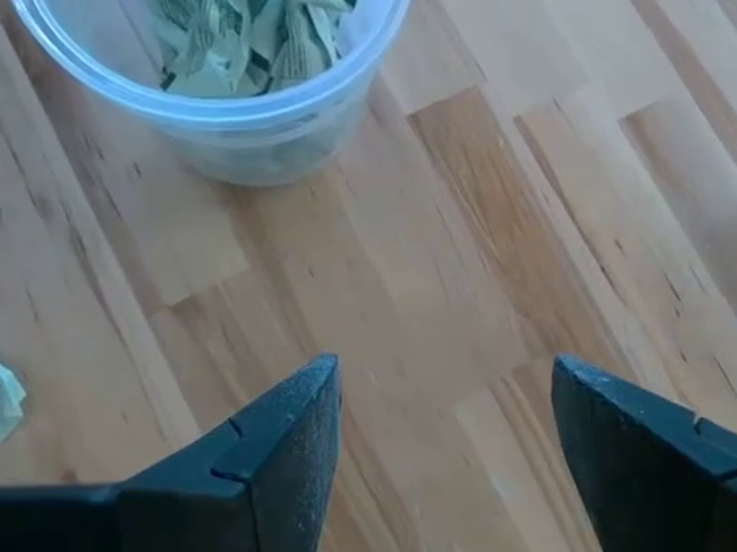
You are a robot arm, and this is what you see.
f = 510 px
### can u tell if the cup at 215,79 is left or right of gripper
Left.

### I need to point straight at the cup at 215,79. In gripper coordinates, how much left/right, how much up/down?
Left: 6.5 cm; up: 6.0 cm.

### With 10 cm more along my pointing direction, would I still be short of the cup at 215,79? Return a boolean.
False

